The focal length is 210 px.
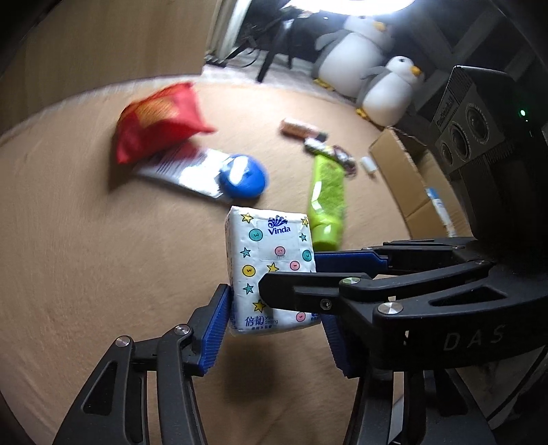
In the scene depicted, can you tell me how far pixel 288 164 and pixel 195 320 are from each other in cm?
21.2

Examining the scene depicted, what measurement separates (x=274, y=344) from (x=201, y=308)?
0.293 ft

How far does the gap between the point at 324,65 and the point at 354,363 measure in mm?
588

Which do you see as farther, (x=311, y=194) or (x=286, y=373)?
(x=311, y=194)

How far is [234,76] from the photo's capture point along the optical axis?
32.3 centimetres

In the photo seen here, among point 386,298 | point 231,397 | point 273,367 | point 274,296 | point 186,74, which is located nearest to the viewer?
point 386,298

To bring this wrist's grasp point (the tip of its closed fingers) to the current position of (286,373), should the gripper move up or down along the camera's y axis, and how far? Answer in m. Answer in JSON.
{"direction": "down", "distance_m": 0.081}

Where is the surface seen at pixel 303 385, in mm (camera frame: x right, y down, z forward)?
(24, 130, 145)

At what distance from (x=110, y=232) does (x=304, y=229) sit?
161 mm

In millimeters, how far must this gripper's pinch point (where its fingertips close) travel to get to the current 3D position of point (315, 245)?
77

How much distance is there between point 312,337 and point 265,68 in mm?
445

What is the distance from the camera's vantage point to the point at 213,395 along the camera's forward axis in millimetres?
119

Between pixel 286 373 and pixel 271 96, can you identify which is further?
pixel 271 96

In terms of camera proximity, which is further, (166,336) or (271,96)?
(271,96)

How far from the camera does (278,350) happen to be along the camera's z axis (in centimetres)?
15.4

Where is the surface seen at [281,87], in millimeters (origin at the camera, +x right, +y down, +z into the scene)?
(12, -298, 356)

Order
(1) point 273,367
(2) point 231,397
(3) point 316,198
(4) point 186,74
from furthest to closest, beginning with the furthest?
(4) point 186,74 → (3) point 316,198 → (1) point 273,367 → (2) point 231,397

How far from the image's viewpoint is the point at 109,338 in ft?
0.356

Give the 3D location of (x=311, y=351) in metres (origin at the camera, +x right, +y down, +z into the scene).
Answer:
(0.032, 0.103, 0.162)

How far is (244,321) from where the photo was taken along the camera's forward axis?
0.101 metres

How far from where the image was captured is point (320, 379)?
15.2 cm

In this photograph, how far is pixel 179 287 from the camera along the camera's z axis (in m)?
0.149

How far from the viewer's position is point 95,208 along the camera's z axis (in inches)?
5.61

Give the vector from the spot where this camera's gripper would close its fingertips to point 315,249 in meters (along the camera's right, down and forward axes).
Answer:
(0.038, -0.020, 0.066)

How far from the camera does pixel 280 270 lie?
4.57 inches

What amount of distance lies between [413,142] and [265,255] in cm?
42.7

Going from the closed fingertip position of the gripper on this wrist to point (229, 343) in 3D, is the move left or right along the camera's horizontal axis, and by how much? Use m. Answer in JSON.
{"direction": "left", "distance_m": 0.035}
